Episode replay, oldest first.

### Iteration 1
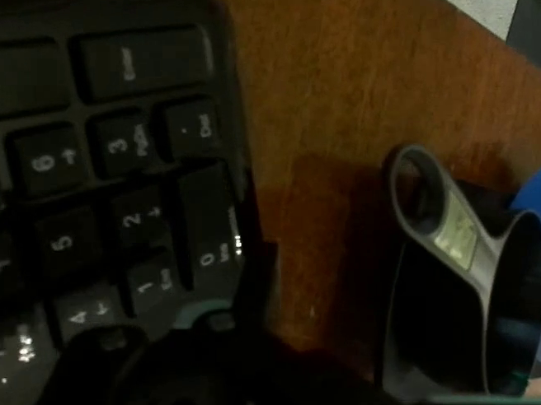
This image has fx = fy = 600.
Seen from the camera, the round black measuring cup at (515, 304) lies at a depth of 26.4 cm.
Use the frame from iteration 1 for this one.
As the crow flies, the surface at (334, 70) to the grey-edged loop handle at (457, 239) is 8.4 cm.
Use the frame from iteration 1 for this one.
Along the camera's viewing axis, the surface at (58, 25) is 14.1 cm out.

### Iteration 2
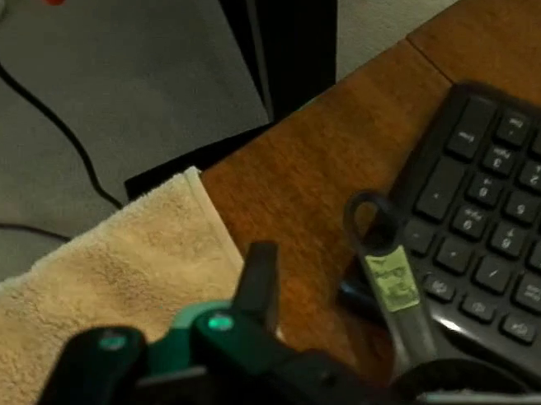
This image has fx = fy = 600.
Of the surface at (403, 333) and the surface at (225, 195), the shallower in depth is the surface at (403, 333).
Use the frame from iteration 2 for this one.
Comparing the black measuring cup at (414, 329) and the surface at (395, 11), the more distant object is the surface at (395, 11).
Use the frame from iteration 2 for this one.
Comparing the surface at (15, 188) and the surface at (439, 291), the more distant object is the surface at (15, 188).
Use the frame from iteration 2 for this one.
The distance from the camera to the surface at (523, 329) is 25.1 cm.
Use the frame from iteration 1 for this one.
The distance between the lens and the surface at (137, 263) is 16.0 cm.
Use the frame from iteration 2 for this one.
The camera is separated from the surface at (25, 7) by 133.3 cm.
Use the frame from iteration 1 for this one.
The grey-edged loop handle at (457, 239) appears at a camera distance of 17.0 cm.
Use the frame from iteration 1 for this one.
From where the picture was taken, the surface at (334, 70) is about 22.1 cm away.
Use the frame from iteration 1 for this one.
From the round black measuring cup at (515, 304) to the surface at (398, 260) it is 8.5 cm.
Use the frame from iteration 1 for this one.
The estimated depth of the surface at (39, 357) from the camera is 14.7 cm.
